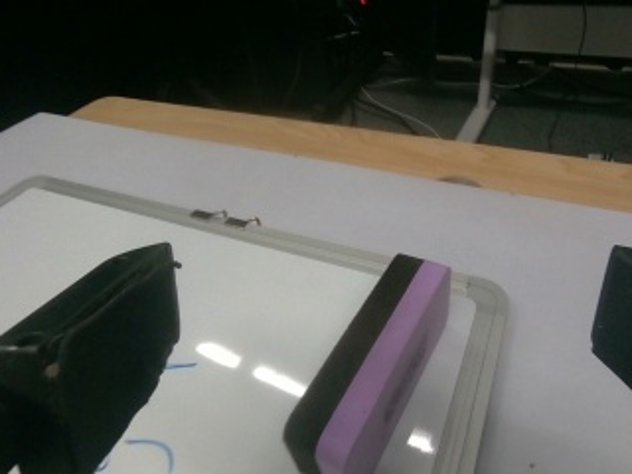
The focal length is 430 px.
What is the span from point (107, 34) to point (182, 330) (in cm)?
102.5

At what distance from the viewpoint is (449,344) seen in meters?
0.231

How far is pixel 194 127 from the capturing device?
52.5cm

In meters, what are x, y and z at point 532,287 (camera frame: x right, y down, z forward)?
(0.135, 0.031, 0.259)

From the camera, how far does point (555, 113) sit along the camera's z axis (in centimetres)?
160.2

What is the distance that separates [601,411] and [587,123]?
5.438 ft

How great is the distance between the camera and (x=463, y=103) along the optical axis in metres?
1.752

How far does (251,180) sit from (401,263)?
216mm

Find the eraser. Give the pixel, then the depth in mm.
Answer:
(372, 372), 173 mm

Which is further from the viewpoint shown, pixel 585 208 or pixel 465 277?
pixel 585 208

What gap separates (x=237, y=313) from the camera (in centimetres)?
27.1

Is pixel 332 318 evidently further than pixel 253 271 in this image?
No

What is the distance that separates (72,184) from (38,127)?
20.6cm

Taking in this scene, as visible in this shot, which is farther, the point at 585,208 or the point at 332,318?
the point at 585,208

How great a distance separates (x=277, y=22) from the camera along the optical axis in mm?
1343

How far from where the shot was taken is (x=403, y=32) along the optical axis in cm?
166.5

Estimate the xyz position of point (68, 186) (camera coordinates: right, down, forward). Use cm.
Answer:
(-23.0, -4.7, 41.1)

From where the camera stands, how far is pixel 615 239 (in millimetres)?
277
